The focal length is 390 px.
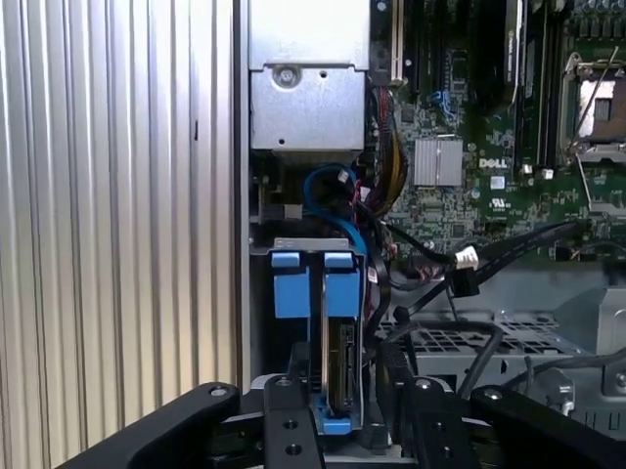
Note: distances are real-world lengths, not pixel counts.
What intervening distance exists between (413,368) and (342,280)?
10.9cm

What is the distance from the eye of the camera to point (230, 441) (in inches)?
3.97

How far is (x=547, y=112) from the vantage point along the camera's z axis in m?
0.35

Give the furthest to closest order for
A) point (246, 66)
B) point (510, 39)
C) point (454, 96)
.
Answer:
point (454, 96), point (510, 39), point (246, 66)

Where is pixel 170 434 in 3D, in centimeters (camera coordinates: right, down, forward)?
(-3.3, 4.5, 8.7)

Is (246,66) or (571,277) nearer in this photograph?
(246,66)

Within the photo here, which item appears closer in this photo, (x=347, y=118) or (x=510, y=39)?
(x=347, y=118)

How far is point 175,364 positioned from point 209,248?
0.414 ft

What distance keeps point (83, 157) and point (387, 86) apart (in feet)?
0.98

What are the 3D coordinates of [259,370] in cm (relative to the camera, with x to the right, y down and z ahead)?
(-3.9, 9.7, 28.2)

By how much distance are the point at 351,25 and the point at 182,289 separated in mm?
289

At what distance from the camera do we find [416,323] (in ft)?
1.19

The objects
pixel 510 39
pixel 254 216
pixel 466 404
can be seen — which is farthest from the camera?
pixel 510 39

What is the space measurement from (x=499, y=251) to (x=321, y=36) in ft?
0.84

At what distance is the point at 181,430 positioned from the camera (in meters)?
0.09

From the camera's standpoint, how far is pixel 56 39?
36.7 centimetres

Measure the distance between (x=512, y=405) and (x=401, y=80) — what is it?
0.30 m

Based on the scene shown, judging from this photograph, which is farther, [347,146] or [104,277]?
[104,277]

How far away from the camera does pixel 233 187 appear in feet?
1.25

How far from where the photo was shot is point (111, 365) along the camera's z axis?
0.39 meters

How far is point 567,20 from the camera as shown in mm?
343

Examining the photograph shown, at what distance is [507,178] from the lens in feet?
1.18

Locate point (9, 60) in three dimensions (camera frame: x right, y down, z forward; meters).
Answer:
(-0.293, -0.172, 0.368)
